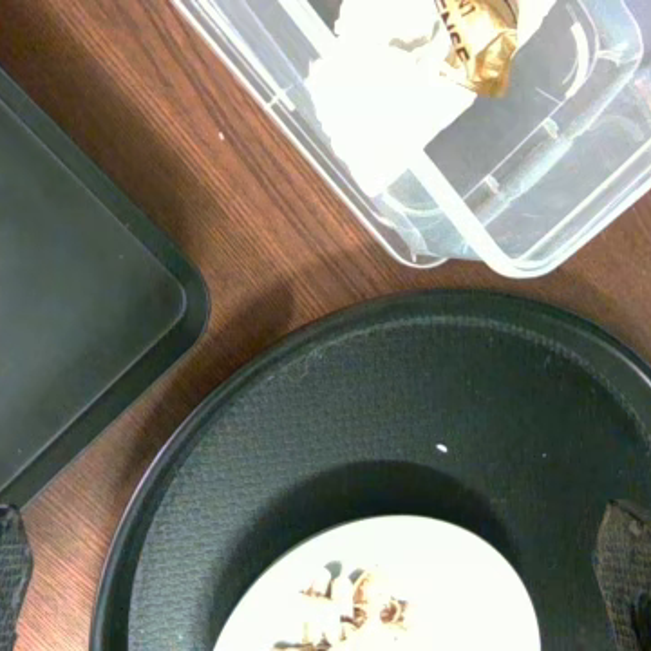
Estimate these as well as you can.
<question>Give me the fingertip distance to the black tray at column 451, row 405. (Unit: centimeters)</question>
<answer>24.0 centimeters.</answer>
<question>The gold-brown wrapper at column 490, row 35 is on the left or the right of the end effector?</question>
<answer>Right.</answer>
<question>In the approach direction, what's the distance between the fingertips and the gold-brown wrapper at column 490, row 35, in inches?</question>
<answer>8.8 inches.</answer>
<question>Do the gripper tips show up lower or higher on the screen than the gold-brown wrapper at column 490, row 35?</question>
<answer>Lower.</answer>
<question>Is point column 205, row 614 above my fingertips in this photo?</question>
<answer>No.</answer>
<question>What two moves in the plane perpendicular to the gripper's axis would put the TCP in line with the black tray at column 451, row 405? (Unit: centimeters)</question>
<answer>7.4 centimeters to the right / 10.9 centimeters down.</answer>
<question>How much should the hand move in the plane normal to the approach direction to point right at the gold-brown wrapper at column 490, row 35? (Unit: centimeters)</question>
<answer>7.8 centimeters to the right / 7.5 centimeters up.</answer>
